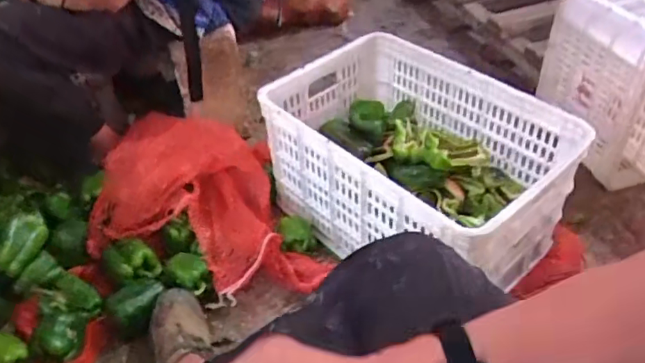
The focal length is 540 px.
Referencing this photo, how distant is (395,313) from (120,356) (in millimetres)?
575

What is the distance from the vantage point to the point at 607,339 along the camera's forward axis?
38.0cm

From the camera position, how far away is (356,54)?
3.587 ft

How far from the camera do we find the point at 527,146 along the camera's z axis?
3.228 ft

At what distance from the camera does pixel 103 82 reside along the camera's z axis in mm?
1295

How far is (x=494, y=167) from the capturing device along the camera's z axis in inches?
40.37

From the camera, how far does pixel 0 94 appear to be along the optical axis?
1.095 metres

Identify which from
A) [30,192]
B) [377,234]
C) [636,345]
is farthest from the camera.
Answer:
[30,192]

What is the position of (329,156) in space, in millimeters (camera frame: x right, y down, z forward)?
(12, -43, 902)

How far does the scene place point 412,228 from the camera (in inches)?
32.22

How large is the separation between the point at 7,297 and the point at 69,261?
0.120m

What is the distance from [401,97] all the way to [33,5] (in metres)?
0.737

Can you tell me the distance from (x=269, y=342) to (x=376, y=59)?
2.719ft

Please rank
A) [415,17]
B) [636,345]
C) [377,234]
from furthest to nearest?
[415,17] > [377,234] > [636,345]

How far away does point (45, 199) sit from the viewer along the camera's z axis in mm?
1113

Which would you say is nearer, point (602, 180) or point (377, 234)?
point (377, 234)

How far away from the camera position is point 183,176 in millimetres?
1105

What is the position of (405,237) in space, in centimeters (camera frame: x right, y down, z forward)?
(9.8, 6.6, 63.3)

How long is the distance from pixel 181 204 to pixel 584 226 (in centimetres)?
80.8

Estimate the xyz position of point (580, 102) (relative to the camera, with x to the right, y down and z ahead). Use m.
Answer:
(0.545, -0.167, 1.135)

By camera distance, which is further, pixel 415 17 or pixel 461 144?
pixel 415 17

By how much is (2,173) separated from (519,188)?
1143 mm
